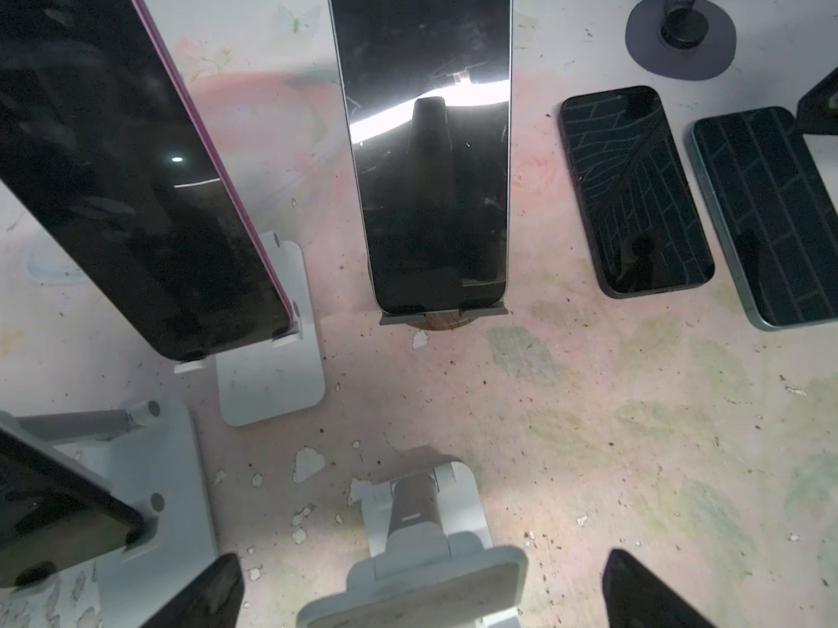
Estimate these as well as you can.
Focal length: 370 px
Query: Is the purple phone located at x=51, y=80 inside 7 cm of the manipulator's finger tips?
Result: No.
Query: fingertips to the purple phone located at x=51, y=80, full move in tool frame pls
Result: Left by 11.2 cm, up by 10.6 cm, forward by 7.1 cm.
